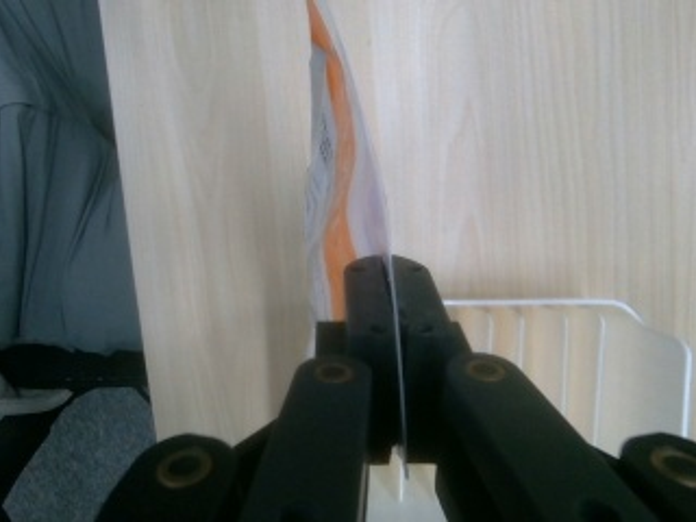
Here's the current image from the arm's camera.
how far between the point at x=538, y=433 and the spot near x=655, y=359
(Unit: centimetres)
Looks like 30.9 cm.
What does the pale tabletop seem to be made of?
Wood or wood-look laminate
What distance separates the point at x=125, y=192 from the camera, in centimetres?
33.9 cm from the camera.
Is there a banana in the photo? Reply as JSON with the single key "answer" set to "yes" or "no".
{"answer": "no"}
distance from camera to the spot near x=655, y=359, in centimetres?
It's roughly 31.0 cm from the lens.
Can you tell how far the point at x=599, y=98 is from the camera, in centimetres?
Depth: 36.7 cm.
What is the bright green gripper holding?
The gripper is black; it holds a thin packet.
